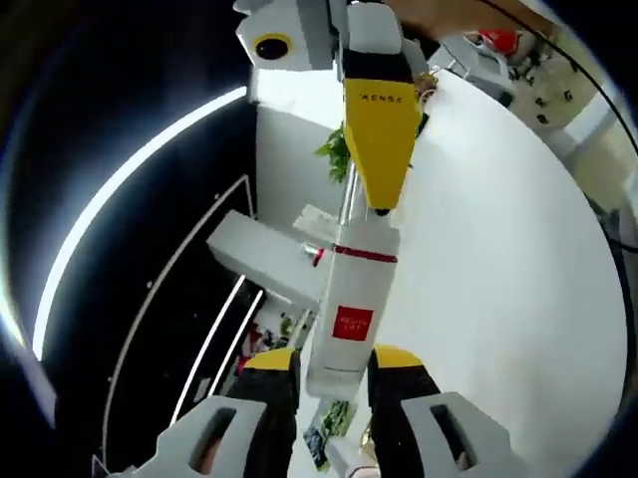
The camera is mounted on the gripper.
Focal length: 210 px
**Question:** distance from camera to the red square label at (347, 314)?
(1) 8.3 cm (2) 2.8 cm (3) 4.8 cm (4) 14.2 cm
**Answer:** (1) 8.3 cm

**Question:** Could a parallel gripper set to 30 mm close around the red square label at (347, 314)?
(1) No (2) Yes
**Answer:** (2) Yes

